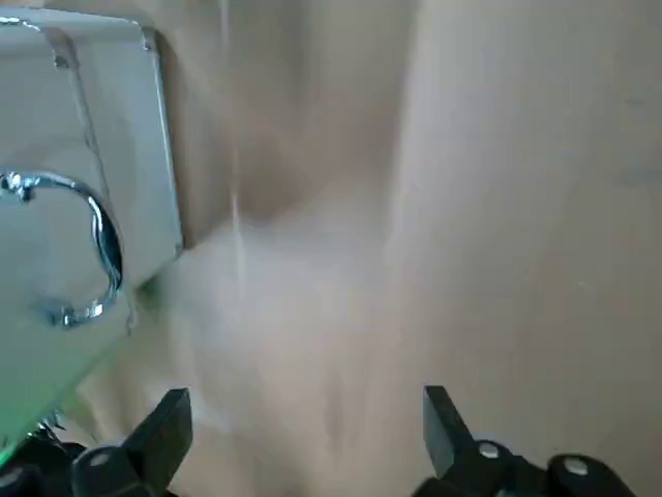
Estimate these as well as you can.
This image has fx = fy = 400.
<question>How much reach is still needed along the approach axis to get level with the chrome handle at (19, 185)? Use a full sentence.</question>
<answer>The along-axis distance from the fingertips to the chrome handle at (19, 185) works out to 11.5 centimeters.</answer>
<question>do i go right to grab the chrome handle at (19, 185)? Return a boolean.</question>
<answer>False</answer>
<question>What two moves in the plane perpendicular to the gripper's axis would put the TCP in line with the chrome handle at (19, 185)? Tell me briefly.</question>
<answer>Go 19.7 centimeters to the left and 8.4 centimeters up.</answer>
